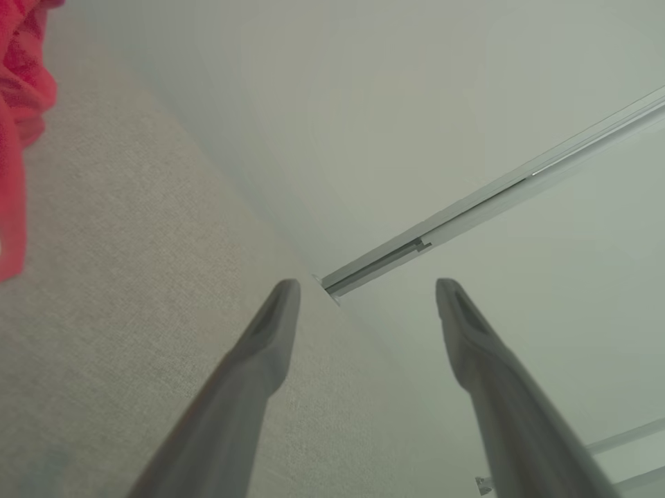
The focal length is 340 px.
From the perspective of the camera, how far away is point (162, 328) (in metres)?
0.220

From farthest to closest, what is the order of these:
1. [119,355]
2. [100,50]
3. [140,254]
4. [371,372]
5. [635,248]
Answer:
1. [635,248]
2. [371,372]
3. [100,50]
4. [140,254]
5. [119,355]

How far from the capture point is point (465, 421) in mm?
1000

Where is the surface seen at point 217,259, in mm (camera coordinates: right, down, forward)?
(-97, 9, 304)

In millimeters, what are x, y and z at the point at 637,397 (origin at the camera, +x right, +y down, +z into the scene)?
(943, 461, 903)

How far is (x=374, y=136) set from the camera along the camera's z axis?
0.643 metres

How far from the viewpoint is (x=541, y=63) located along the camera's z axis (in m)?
0.555

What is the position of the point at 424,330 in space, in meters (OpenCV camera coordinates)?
(0.238, 0.210, 0.853)

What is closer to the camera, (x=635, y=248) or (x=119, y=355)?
(x=119, y=355)

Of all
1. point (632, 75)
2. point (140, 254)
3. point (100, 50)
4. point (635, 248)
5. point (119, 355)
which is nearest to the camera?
point (119, 355)

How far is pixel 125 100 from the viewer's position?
1.061 ft

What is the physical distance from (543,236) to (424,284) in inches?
11.28

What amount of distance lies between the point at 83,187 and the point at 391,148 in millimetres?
523

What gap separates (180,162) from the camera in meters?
0.346

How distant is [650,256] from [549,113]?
17.79 inches

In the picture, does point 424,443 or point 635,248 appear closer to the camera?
point 424,443

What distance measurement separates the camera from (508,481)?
55 millimetres

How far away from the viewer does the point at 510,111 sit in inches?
23.54

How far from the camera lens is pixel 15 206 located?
156 millimetres

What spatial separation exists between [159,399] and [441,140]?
60.9 cm

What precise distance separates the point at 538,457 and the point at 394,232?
27.33 inches

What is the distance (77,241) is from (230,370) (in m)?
0.182
